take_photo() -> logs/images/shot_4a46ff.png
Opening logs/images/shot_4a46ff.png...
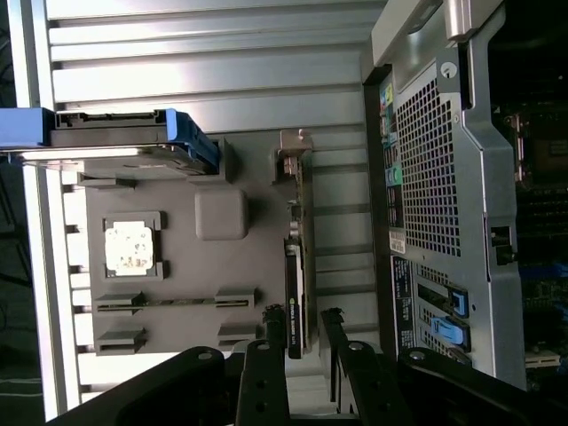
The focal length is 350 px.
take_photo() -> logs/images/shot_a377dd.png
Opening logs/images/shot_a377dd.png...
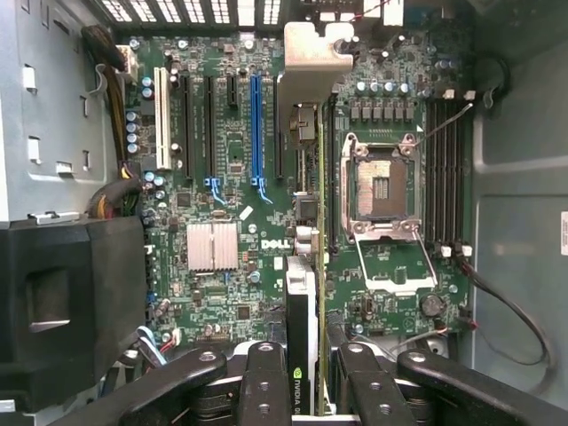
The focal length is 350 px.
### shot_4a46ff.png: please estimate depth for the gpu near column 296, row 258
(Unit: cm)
26.3

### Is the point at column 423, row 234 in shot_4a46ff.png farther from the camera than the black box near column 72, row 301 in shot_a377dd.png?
Yes

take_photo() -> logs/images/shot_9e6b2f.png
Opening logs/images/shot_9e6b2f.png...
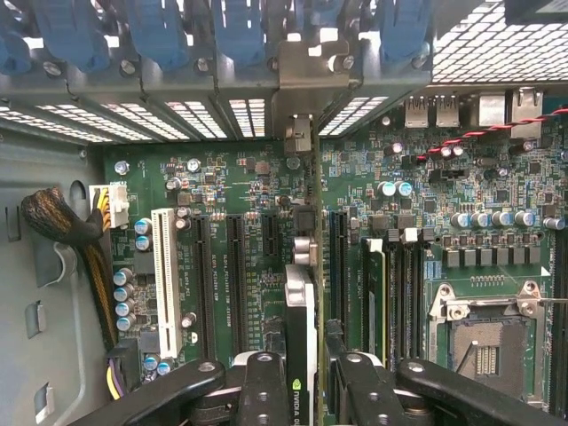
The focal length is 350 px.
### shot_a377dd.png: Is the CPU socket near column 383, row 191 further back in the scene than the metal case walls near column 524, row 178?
Yes

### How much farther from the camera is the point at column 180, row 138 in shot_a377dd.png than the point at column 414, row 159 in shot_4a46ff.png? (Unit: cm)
5.0

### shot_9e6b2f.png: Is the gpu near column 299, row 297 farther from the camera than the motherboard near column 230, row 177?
No

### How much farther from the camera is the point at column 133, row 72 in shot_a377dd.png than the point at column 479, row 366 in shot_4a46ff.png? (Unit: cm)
10.2

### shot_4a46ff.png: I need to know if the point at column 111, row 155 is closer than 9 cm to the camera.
No

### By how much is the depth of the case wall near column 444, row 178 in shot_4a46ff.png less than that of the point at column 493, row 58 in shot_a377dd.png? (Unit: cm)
8.8

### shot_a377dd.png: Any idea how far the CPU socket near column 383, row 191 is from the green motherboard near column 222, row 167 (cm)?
15.2

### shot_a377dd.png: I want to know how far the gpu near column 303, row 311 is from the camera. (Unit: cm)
12.7

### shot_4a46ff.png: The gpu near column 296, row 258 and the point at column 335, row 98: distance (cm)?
17.2

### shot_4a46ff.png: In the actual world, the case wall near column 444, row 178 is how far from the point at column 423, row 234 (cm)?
5.6

